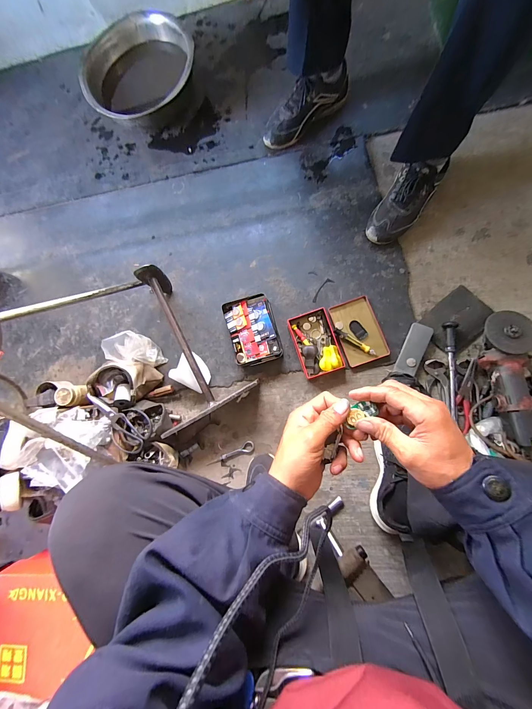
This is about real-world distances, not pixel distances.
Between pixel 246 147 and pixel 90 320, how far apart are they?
2.083 feet

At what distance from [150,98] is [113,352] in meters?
0.801

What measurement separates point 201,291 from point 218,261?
9.0 cm

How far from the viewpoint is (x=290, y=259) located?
73.0 centimetres

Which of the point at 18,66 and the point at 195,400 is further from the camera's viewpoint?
the point at 18,66

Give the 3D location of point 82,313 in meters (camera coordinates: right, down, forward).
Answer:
(-0.496, -0.112, 0.755)

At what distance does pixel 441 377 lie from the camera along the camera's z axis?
0.640 meters

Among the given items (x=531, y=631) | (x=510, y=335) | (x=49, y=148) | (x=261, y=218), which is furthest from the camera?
(x=49, y=148)

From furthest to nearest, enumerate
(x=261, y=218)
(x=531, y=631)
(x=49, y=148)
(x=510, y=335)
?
(x=49, y=148)
(x=261, y=218)
(x=510, y=335)
(x=531, y=631)

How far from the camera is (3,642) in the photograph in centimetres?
52.9

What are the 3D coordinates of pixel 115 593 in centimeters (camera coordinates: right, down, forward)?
(-14.7, 23.4, 27.3)

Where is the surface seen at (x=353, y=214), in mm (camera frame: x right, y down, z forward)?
(226, -361, 722)

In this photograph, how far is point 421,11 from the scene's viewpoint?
72.1cm

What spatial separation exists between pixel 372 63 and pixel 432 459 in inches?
39.20

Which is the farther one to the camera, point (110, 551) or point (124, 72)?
point (124, 72)

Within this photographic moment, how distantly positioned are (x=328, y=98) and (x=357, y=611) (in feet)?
3.280

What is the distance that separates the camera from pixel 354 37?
742 mm

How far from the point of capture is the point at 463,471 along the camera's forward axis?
0.875ft

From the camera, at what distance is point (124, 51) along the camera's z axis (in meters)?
0.761

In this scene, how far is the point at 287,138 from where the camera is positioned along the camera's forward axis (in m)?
0.731

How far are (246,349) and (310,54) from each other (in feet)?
2.212

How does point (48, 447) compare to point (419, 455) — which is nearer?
point (419, 455)

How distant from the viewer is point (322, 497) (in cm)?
64.1
